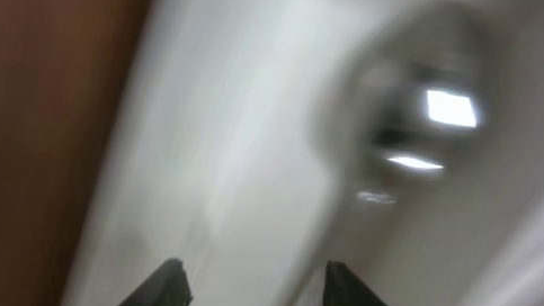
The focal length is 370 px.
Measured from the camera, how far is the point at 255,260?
0.177 metres

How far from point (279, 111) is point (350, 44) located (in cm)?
3.9

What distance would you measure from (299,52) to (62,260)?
0.589 feet

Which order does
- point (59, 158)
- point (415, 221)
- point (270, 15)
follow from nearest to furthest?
1. point (270, 15)
2. point (415, 221)
3. point (59, 158)

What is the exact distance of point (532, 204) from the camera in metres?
0.140

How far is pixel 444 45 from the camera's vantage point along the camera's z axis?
0.425ft

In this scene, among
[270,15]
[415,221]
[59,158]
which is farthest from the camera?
[59,158]

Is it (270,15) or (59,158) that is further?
(59,158)

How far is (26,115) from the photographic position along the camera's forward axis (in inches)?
7.15

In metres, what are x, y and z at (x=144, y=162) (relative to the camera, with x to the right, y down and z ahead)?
(-0.055, 0.004, 0.154)

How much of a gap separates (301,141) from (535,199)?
0.089 metres

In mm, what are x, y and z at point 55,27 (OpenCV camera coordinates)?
(-101, -58, 162)

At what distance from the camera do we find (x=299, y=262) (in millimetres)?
170

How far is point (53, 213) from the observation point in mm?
197

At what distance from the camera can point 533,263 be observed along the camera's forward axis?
0.150 metres

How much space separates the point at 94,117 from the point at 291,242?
111 millimetres

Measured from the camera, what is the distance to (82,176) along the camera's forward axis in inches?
7.26

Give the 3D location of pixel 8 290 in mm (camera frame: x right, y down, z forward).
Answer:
(-170, 89, 227)

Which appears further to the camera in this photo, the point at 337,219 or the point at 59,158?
the point at 59,158

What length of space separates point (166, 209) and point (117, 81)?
0.063 metres

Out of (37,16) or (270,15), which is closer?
(270,15)

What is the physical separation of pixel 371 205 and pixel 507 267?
0.059 m

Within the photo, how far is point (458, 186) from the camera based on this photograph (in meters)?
0.143
